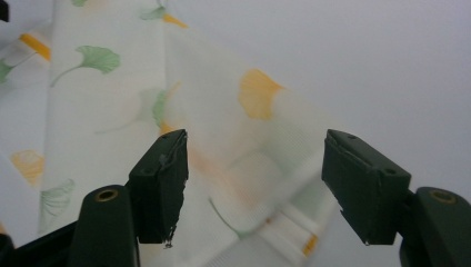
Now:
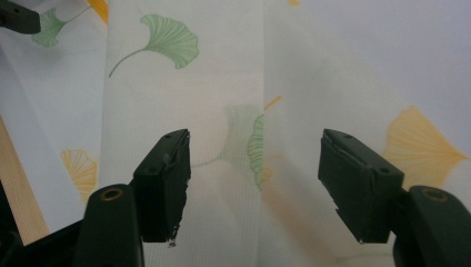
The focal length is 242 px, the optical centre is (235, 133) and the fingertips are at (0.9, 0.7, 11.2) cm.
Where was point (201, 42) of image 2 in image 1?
[121, 58]
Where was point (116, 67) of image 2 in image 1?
[57, 80]
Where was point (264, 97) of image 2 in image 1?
[166, 81]
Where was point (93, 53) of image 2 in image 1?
[38, 85]
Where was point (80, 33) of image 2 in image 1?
[27, 71]
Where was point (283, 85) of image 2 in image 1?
[180, 72]
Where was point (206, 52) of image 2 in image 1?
[125, 63]
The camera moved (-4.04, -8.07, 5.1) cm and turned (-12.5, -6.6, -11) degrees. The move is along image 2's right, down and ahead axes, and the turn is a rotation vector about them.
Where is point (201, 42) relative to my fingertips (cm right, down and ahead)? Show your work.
Same point in image 1: (121, 58)
Lens distortion: small
Without the rotation = (121, 58) rotated by (12.5, 6.6, 11) degrees = (166, -20)
Shift in y = -20 - 42 = -62 px
Pixels from centre = -20 - 133 = -153 px
Depth = (focal length · move down - pixels from centre · move ahead) / shift = (242 · (-8.07) - (-153) · 5.1) / (-62) = (-1952.94 - (-780.3)) / (-62) = -1172.64 / (-62) = 18.9 cm
Right of the camera = (x - centre x) · depth / focal length = (201 - 235) · 18.9 / 242 = -2.7 cm
Down from the camera = (y - centre y) · depth / focal length = (42 - 133) · 18.9 / 242 = -7.1 cm
Offset = (right, down, depth) - fingertips = (-2.7, -7.1, 18.9) - (0.9, 0.7, 11.2) = (-3.6, -7.8, 7.7) cm
Would closing now pinch that exact spot? no
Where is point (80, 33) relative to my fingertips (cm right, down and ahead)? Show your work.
Same point in image 1: (27, 71)
Lens distortion: small
Without the rotation = (27, 71) rotated by (12.5, 6.6, 11) degrees = (74, -19)
Shift in y = -19 - 33 = -52 px
Pixels from centre = -19 - 133 = -152 px
Depth = (focal length · move down - pixels from centre · move ahead) / shift = (242 · (-8.07) - (-152) · 5.1) / (-52) = (-1952.94 - (-775.2)) / (-52) = -1177.74 / (-52) = 22.6 cm
Right of the camera = (x - centre x) · depth / focal length = (80 - 235) · 22.6 / 242 = -14.5 cm
Down from the camera = (y - centre y) · depth / focal length = (33 - 133) · 22.6 / 242 = -9.3 cm
Offset = (right, down, depth) - fingertips = (-14.5, -9.3, 22.6) - (0.9, 0.7, 11.2) = (-15.4, -10.0, 11.4) cm
Would closing now pinch that exact spot? no
